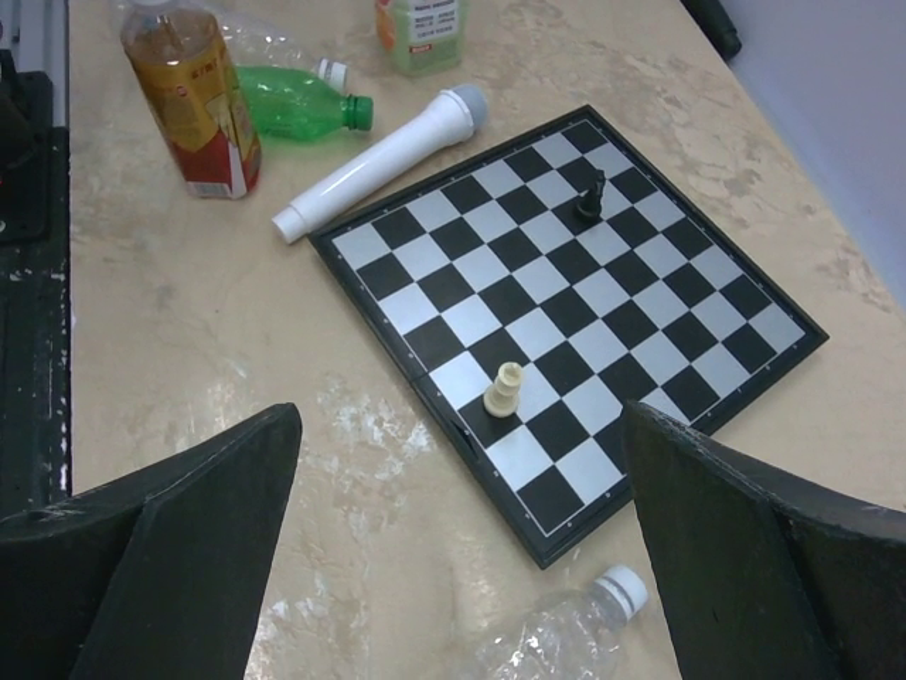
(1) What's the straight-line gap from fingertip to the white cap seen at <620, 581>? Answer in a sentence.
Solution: Right now, the white cap seen at <620, 581> is 26.4 centimetres from the gripper tips.
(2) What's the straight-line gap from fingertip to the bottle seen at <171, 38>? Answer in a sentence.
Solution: Right now, the bottle seen at <171, 38> is 37.3 centimetres from the gripper tips.
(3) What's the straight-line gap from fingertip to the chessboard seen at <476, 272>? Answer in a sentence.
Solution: Right now, the chessboard is 31.9 centimetres from the gripper tips.
